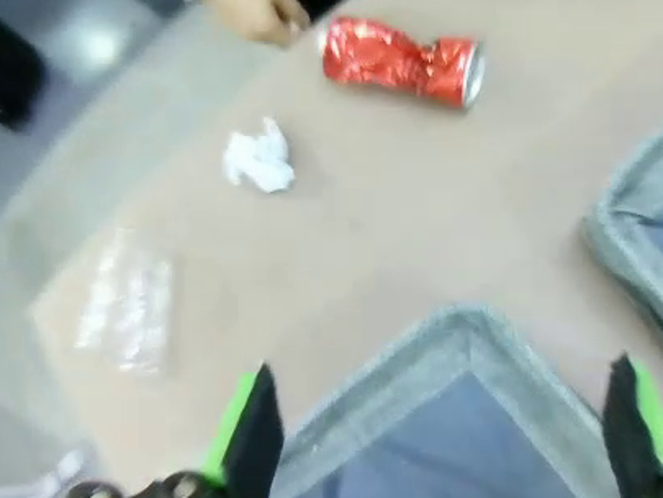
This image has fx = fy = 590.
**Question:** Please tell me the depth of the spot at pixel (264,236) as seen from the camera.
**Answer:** I'd say 0.5 metres.

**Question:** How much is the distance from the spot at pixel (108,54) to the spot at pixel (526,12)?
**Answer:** approx 1.8 metres

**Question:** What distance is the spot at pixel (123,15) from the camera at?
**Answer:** 1.9 metres or so.

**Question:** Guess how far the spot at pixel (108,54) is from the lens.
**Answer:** Its depth is about 1.9 metres.

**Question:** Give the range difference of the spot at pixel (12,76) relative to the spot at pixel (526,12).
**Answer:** by 1.4 metres

